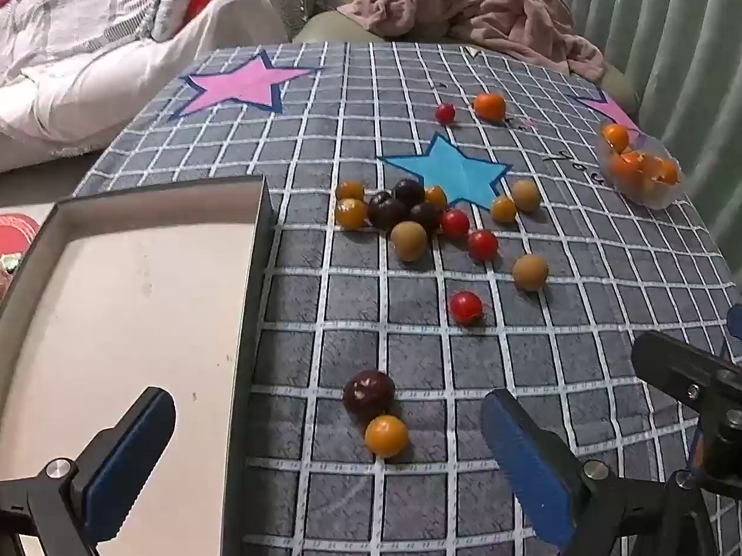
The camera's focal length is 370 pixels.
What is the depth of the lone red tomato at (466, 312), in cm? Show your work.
True size ≈ 2.2 cm
Opposite edges: (466, 290), (466, 327)
Size in the image = 327 - 290 = 37 px
Distance from the camera = focal length × true size / size in the image = 370 × 2.2 / 37 = 22.0 cm
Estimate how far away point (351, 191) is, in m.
0.274
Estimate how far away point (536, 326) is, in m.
0.215
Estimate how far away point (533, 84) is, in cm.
45.0
